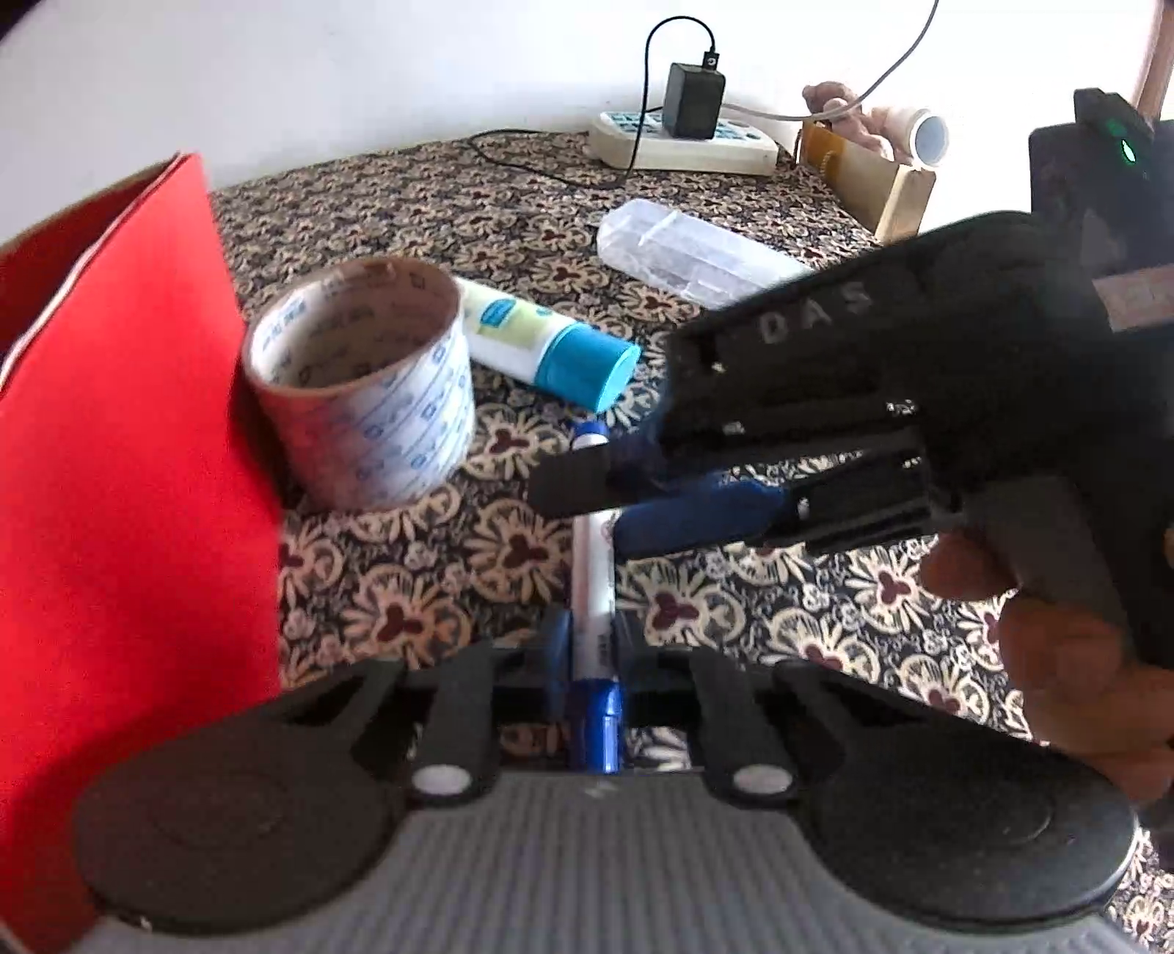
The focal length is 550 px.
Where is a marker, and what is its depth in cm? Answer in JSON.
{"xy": [593, 704], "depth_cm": 12.1}
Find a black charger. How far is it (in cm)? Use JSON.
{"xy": [695, 91], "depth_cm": 34.9}
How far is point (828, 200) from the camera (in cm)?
42.4
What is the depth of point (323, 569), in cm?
16.9
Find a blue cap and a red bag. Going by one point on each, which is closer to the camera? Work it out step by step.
Blue cap: pixel (588, 365), depth ≈ 21.0 cm
Red bag: pixel (136, 498), depth ≈ 8.1 cm
Depths: 8.1 < 21.0
Closer: red bag
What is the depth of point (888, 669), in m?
0.165
